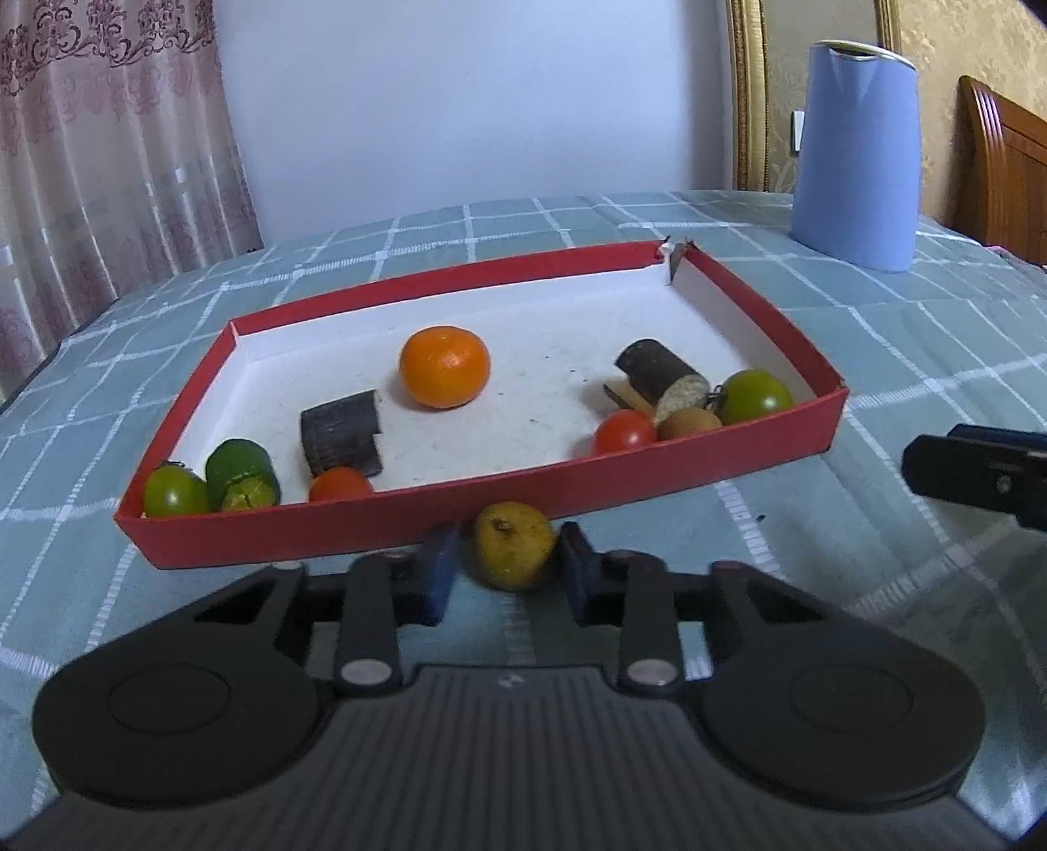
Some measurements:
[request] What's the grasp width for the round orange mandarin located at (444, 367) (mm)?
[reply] about 43 mm
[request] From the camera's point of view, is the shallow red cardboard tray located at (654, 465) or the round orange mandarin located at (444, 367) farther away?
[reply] the round orange mandarin
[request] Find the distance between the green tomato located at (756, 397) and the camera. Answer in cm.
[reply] about 17.8 cm
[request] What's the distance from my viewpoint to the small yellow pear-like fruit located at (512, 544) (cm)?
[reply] about 13.7 cm
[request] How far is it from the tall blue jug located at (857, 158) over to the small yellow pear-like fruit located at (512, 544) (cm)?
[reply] about 46.6 cm
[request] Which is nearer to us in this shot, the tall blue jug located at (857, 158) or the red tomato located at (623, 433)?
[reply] the red tomato
